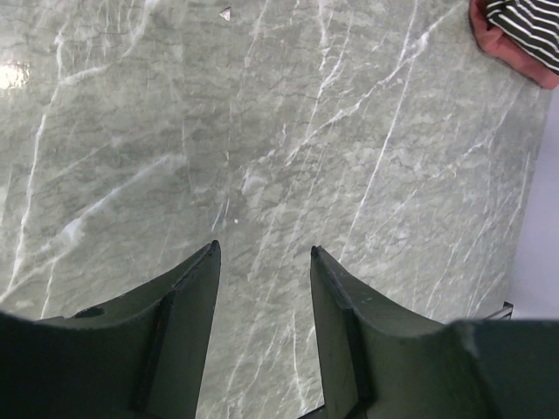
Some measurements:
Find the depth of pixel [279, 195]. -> 31.1 cm
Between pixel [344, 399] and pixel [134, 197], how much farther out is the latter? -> 16.6 cm
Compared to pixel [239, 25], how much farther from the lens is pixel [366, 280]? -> 15.7 cm
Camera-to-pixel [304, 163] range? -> 31.8 cm
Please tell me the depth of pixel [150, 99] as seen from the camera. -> 23.3 cm
